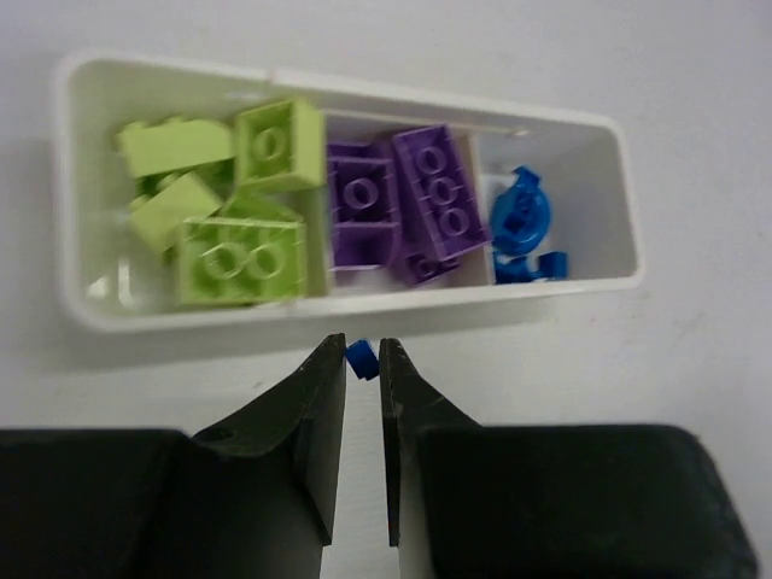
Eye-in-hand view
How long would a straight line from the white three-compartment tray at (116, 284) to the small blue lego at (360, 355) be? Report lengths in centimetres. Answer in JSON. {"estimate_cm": 12.8}
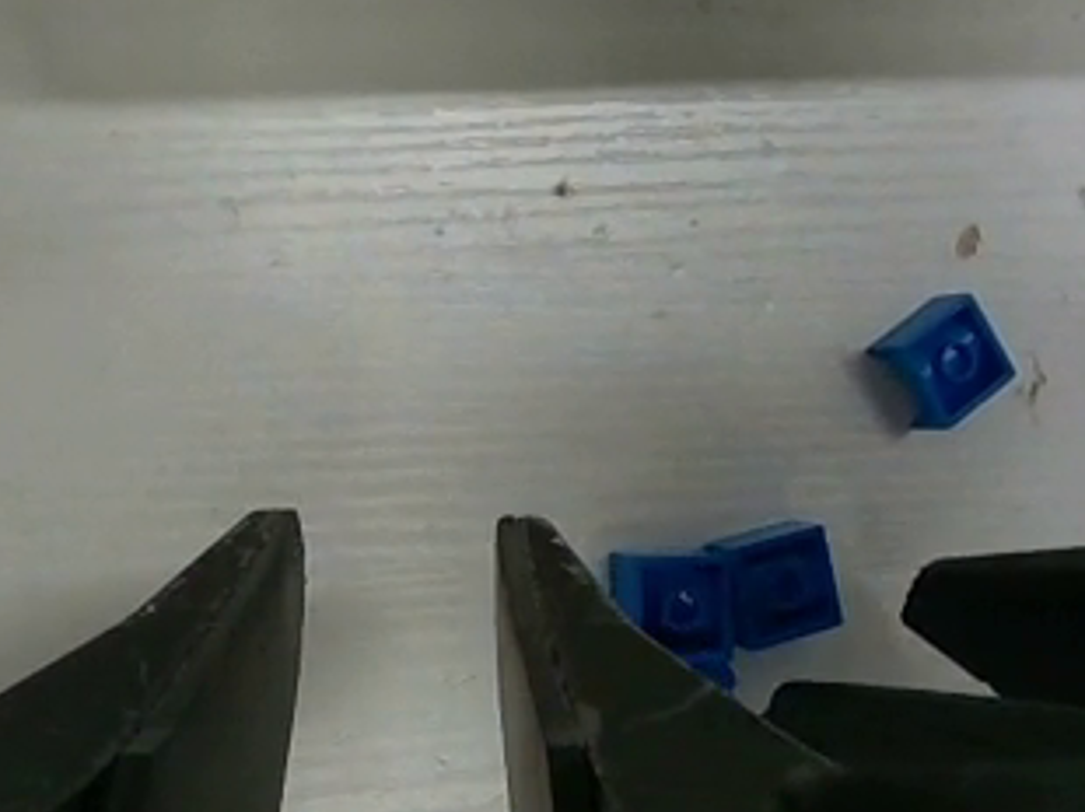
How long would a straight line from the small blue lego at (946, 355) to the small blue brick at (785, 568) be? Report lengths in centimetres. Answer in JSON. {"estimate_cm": 4.2}
